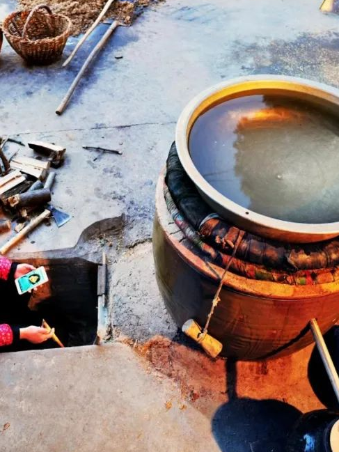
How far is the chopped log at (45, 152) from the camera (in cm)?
448.4
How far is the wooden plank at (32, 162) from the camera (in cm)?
437.5
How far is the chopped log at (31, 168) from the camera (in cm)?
428.1
